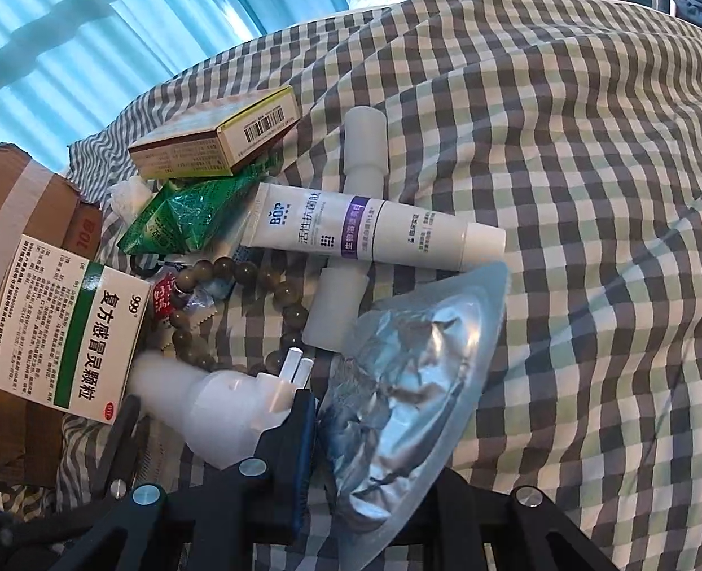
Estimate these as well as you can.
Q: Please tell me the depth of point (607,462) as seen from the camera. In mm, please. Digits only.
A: 91
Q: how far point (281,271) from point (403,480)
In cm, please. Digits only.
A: 12.3
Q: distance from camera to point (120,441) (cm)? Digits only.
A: 11.6
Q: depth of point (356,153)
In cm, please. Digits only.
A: 16.8
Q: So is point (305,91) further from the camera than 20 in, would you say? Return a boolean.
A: False
